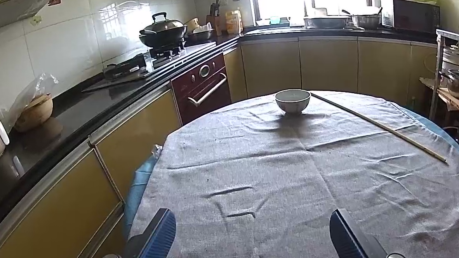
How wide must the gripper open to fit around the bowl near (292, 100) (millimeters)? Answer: About 106 mm.
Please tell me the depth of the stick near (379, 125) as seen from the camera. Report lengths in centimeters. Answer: About 62 cm.
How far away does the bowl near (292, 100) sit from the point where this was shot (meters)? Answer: About 0.75 m.
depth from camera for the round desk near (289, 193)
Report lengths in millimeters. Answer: About 451 mm.
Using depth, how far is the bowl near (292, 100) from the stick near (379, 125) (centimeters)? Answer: About 29 cm.
